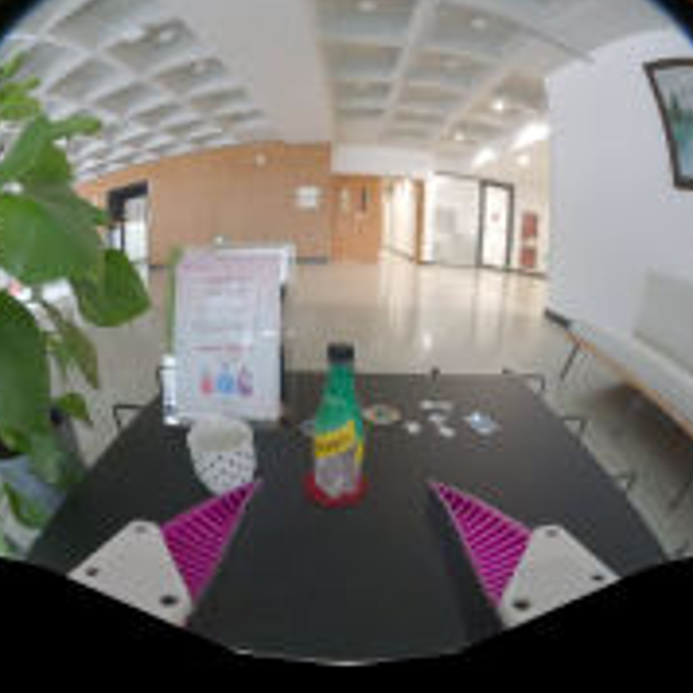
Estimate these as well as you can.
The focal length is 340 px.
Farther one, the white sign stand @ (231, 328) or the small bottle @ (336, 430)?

white sign stand

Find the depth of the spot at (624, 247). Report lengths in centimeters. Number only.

194.1

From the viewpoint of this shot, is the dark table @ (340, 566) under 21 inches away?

yes

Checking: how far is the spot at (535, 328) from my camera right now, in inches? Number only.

117.6

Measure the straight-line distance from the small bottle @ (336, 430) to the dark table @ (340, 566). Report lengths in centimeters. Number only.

16.2

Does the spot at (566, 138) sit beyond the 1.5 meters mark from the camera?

yes

